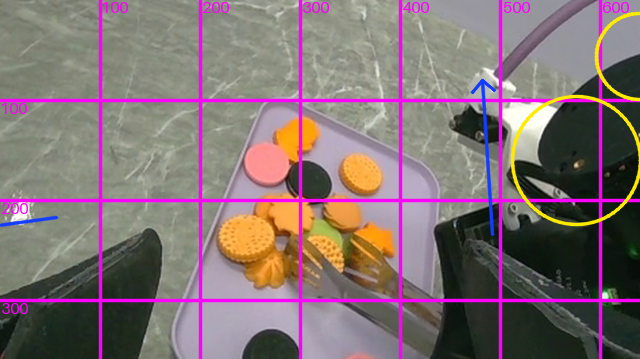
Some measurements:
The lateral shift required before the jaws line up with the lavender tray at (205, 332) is 3.6 in left.
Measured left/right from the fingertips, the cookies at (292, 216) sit 1.2 in left.
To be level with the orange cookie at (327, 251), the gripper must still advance 6.9 in.
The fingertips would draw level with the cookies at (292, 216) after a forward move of 7.9 in.
